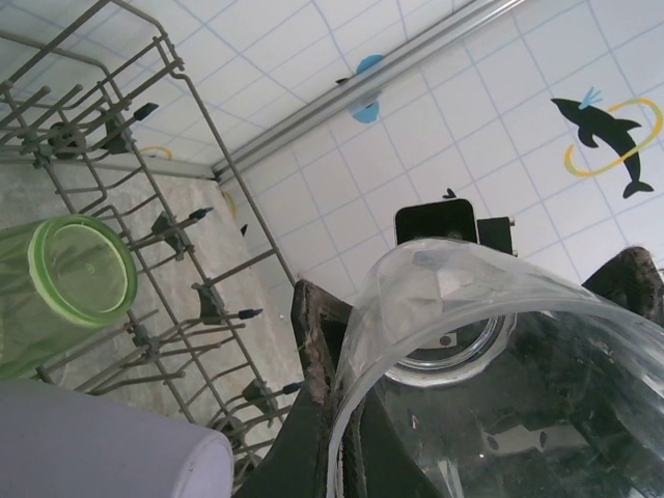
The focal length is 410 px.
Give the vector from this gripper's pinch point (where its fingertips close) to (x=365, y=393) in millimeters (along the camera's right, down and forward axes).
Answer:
(5, -5, -17)

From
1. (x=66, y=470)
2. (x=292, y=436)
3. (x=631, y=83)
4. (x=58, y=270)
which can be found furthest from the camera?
(x=631, y=83)

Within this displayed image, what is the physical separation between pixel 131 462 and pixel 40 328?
0.079 metres

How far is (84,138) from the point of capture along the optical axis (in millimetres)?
388

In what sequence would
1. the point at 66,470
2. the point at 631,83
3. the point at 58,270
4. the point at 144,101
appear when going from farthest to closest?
the point at 631,83 → the point at 144,101 → the point at 58,270 → the point at 66,470

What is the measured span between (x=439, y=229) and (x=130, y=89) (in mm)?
371

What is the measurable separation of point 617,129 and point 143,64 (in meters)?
0.621

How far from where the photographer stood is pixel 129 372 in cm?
36.2

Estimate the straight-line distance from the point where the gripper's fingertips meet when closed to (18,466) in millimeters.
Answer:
170

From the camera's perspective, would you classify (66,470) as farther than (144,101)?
No

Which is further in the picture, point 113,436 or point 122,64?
point 122,64

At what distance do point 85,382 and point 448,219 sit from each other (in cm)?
30.1

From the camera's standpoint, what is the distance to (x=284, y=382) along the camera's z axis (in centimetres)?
58.5

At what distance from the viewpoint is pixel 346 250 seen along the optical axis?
70.5 centimetres

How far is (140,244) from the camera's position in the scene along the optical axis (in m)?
0.382

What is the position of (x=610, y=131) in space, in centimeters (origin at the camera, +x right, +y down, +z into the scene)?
(40.2, -17.2, 57.8)

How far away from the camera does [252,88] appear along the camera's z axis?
53.6cm

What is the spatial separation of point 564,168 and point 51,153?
642mm

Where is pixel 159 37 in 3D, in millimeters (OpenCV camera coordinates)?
(-150, -187, 353)

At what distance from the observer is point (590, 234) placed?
0.600 m

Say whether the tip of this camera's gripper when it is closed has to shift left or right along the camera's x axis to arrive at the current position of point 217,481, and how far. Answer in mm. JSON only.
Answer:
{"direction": "left", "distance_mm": 57}

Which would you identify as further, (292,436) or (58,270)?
(58,270)

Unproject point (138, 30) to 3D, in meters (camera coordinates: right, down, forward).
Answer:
(-0.167, -0.192, 0.350)

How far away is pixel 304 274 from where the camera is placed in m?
0.728

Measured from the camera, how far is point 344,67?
603 millimetres

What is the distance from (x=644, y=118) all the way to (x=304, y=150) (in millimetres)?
507

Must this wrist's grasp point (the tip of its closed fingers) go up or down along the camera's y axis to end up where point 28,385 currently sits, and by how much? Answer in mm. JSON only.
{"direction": "down", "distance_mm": 40}
